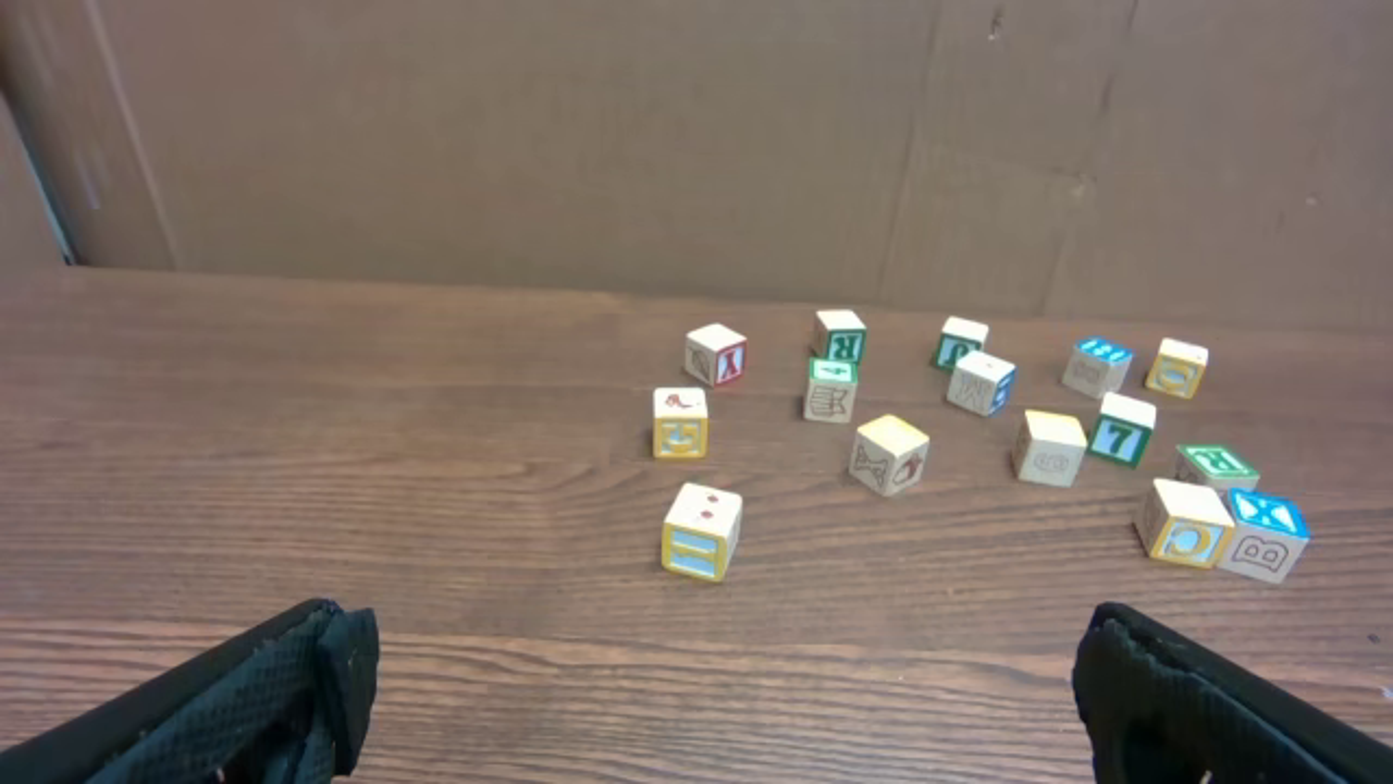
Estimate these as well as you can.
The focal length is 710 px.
the cream picture cube seen at (1052,443) camera range: 39.5 centimetres
object width the small wooden cube seen at (893,445): 4.4 centimetres
further back: the picture-face cube seen at (704,515) or the small wooden cube seen at (893,445): The small wooden cube
required jaw opening for the picture-face cube seen at (704,515): 3.3 centimetres
